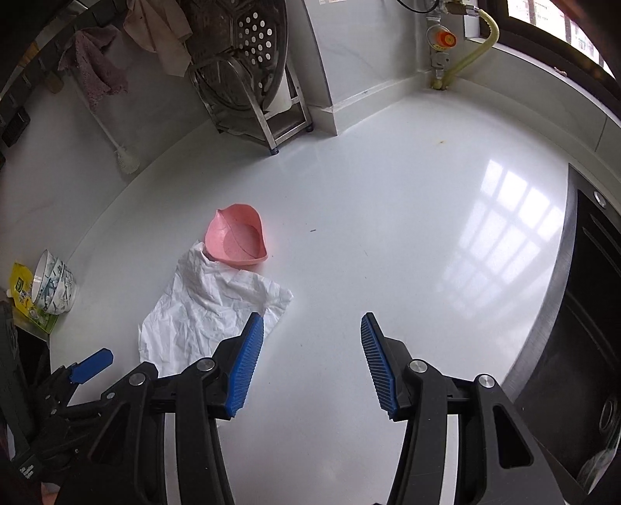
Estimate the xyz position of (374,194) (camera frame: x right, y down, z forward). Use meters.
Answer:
(0.065, -0.073, 0.236)

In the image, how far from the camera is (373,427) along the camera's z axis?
135mm

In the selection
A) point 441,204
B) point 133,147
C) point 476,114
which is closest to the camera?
point 441,204

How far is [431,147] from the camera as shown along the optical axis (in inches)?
10.12

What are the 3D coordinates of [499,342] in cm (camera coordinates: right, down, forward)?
(14.8, 6.1, 13.8)

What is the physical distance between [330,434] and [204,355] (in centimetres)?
12.7

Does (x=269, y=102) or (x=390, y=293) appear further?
(x=269, y=102)

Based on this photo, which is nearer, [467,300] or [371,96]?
[467,300]

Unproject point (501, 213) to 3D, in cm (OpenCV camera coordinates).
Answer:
(20.0, -5.4, 18.9)

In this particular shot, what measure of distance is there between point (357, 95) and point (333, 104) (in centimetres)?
4.8

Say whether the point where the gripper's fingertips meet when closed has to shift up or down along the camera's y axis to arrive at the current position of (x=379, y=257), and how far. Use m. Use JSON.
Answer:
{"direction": "up", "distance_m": 0.043}

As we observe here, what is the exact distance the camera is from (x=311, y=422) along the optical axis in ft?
0.481

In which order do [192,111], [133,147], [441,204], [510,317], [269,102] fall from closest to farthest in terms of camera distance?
[510,317] < [441,204] < [269,102] < [133,147] < [192,111]

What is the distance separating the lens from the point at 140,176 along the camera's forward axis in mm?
362

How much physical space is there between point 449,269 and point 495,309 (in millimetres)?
54

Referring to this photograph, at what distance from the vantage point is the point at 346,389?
0.154 meters

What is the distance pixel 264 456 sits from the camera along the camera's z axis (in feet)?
0.450

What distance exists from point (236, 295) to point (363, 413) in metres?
0.148

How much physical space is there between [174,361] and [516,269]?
33.8 centimetres

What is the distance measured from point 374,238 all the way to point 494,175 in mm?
189

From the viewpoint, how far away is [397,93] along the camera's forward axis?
1.052ft

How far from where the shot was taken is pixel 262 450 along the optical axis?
140 millimetres

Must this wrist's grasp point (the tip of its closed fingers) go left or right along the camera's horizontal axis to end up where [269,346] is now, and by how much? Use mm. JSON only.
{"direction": "left", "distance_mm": 35}

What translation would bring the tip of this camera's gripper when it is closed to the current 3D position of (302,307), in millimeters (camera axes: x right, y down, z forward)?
(-8, -2, 64)

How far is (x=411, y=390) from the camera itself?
68 mm

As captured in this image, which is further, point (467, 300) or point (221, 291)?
point (221, 291)

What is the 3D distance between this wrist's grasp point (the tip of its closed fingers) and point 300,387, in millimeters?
65
